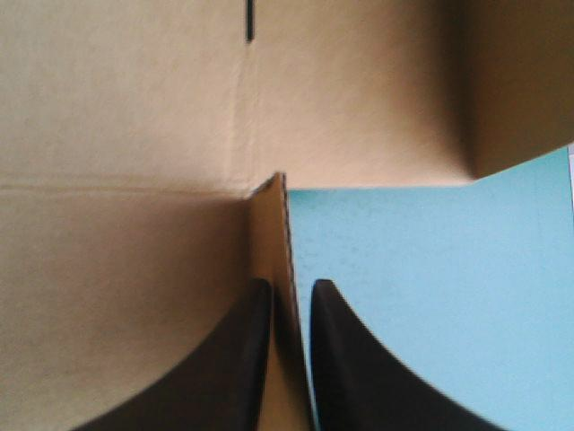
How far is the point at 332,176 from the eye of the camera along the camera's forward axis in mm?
247

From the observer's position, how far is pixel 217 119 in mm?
213

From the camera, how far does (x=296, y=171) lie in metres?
0.234

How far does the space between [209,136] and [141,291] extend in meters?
0.076

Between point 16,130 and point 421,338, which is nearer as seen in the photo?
point 16,130

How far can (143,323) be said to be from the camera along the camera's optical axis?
0.618 ft

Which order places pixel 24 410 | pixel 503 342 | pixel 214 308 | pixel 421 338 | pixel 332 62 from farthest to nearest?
pixel 503 342
pixel 421 338
pixel 332 62
pixel 214 308
pixel 24 410

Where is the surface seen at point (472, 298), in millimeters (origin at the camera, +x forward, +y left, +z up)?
(317, -132, -74)

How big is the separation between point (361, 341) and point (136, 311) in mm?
128

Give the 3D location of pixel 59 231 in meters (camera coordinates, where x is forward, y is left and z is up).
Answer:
(0.174, 0.088, -0.014)

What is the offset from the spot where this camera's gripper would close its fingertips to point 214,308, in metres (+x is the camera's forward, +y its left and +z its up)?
(0.082, 0.034, -0.020)

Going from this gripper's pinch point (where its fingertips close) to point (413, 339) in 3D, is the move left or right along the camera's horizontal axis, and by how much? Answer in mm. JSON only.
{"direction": "right", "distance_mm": 79}

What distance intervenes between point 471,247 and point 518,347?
9.5cm

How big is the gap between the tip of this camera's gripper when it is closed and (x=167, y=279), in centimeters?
9.0

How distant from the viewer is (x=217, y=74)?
0.215m

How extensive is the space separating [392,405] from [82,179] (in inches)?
6.08

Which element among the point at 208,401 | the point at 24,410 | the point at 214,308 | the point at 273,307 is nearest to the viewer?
the point at 208,401

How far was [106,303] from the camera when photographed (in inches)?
7.13

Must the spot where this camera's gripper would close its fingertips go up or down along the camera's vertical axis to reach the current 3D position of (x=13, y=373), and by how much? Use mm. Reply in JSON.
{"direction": "down", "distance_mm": 33}

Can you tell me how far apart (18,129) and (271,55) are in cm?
12.2

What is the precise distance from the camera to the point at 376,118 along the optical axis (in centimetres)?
26.4

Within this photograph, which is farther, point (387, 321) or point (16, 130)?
point (387, 321)

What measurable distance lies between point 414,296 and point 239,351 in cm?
22.6

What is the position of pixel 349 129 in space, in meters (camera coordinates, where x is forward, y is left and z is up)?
(0.254, -0.036, 0.037)

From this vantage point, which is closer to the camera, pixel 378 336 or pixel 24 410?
pixel 24 410

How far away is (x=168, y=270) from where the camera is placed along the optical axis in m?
0.195

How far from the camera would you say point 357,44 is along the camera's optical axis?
0.852 feet
